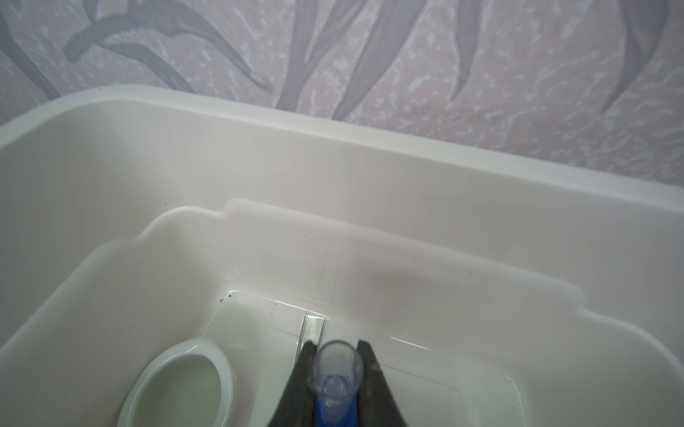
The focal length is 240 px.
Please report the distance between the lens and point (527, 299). 13.3 centimeters
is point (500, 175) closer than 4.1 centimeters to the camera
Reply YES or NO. NO
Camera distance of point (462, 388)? 19.1 centimeters
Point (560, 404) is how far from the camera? 16.2 centimeters
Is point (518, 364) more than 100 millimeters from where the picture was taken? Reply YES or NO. YES
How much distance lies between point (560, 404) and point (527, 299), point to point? 9.5 centimeters
